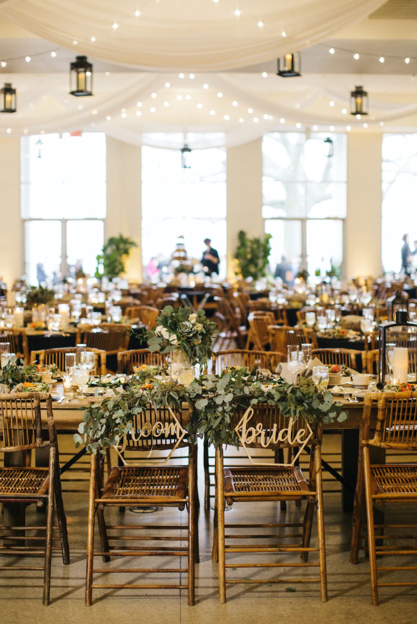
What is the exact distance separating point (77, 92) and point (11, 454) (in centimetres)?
520

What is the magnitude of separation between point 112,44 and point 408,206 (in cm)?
1234

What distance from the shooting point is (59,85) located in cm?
895

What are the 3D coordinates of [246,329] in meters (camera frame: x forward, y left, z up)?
(10.30, -0.57, -0.26)

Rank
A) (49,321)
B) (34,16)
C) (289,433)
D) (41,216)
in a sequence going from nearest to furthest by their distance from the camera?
(289,433)
(34,16)
(49,321)
(41,216)

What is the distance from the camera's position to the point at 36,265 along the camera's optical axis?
54.0ft

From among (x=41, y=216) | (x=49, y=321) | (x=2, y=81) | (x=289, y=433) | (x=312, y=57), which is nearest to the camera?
(x=289, y=433)

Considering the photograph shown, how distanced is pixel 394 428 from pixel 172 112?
32.7ft

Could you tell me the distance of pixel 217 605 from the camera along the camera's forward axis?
112 inches

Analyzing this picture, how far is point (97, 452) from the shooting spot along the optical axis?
3.00m

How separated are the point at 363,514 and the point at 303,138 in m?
14.0

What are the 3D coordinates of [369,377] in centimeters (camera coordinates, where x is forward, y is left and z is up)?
(373, -87, -36)

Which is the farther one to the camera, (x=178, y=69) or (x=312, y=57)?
(x=312, y=57)

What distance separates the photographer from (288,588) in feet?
9.76

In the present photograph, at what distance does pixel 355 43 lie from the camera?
9008 millimetres

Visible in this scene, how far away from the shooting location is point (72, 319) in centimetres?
793

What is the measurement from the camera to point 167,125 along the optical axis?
1192 cm

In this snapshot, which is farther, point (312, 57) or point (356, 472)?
point (312, 57)

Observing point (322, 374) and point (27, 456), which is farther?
point (27, 456)

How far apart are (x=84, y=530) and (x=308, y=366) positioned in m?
1.46

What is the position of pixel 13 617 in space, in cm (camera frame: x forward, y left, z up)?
(273, 78, -122)

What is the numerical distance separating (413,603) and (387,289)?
33.4ft

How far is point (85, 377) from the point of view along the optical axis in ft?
11.6
